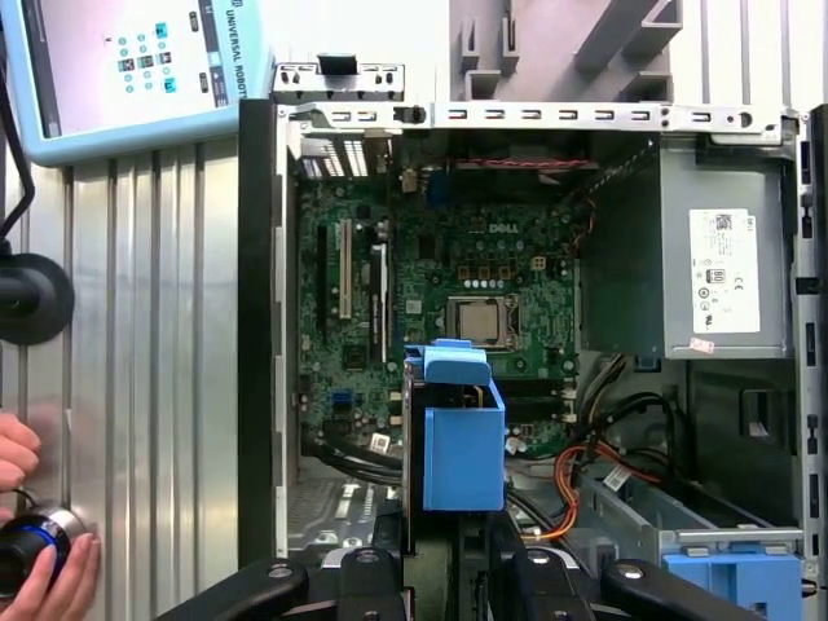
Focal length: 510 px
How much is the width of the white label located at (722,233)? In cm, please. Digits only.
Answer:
4.2
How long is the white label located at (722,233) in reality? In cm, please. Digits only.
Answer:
7.6
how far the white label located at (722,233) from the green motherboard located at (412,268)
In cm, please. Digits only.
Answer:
23.7
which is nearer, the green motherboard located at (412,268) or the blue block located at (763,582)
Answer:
blue block
